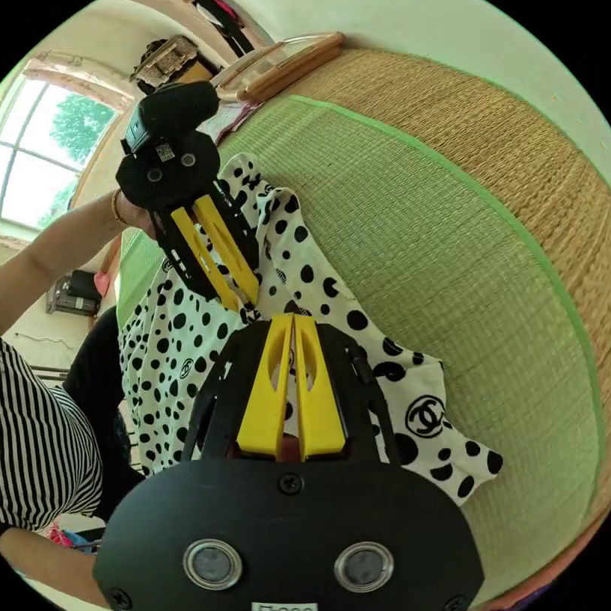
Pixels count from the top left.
Distance from camera: which is greater, the point at x=156, y=366 or the point at x=152, y=244?
Answer: The point at x=152, y=244
How far into the scene is the point at x=333, y=250, counting from the camera? Report lengths in cm. No need to be exact. Write numbers in words.
Answer: Twenty centimetres
Give me the depth of the point at x=386, y=167. Report lengths in cm. No need to be exact. Write numbers in words.
Answer: Nineteen centimetres
What's the depth of the point at x=401, y=366 in this frame? Report lengths in cm. No need to be exact. Write numbers in words.
Answer: Fifteen centimetres
Is the camera more than 8.1 centimetres away from the point at x=348, y=225? True or false?
Answer: True
Estimate depth: the point at x=306, y=201. Report lengths in cm. No need to be exact. Write numbers in words.
Answer: Twenty-two centimetres
